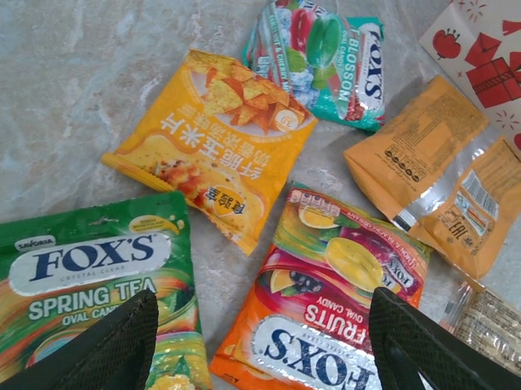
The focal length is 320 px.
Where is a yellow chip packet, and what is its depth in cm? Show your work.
Pixel: (221, 137)
Edge pixels: (154, 101), (283, 183)
Apparent size = √((283 − 154)² + (183 − 101)²) = 153 px
Real size ≈ 12.6 cm
Depth = focal length × real size / apparent size = 320 × 12.6 / 153 = 26.4 cm
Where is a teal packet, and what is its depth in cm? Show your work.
Pixel: (322, 56)
Edge pixels: (249, 40), (383, 78)
Apparent size = √((383 − 249)² + (78 − 40)²) = 139 px
Real size ≈ 13.6 cm
Depth = focal length × real size / apparent size = 320 × 13.6 / 139 = 31.3 cm
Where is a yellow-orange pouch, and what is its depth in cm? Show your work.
Pixel: (438, 170)
Edge pixels: (391, 121), (505, 236)
Apparent size = √((505 − 391)² + (236 − 121)²) = 162 px
Real size ≈ 14.3 cm
Depth = focal length × real size / apparent size = 320 × 14.3 / 162 = 28.2 cm
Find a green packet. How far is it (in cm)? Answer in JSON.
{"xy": [71, 264], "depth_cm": 20.6}
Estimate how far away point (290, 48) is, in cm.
29.3
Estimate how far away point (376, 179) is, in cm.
28.1
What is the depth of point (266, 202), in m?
0.255
